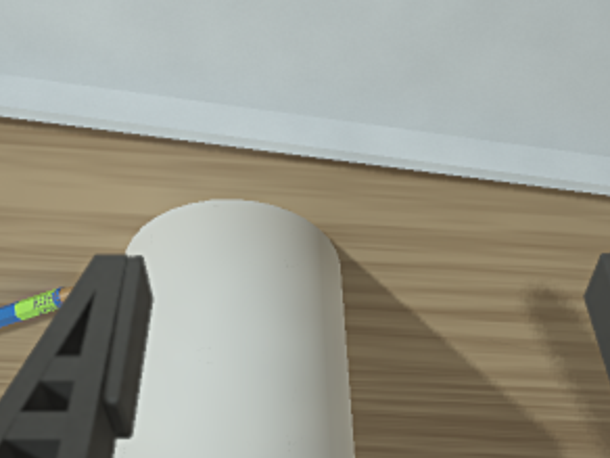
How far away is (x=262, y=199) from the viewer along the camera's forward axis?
0.264 metres

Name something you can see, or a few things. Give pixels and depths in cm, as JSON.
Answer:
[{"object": "mug", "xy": [237, 417], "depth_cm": 21.3}]

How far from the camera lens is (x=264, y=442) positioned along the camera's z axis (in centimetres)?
21.1

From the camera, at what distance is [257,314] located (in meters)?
0.235

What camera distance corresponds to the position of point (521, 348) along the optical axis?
333 millimetres

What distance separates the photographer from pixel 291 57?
0.711 feet
